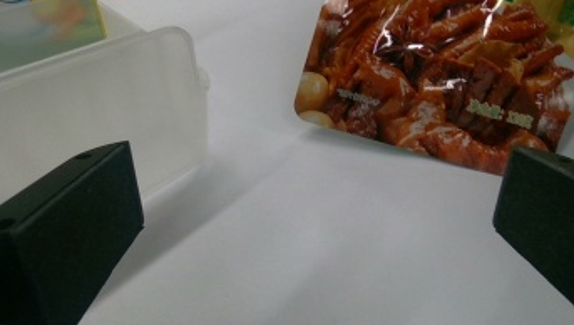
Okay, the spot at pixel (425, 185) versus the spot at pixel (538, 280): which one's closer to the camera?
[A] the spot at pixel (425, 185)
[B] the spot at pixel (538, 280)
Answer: B
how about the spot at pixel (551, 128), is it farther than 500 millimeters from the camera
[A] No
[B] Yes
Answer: A
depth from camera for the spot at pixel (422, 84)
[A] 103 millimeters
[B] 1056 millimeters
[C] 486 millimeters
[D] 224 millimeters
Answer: D
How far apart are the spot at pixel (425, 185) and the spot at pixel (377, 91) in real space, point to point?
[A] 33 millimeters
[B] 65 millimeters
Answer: B
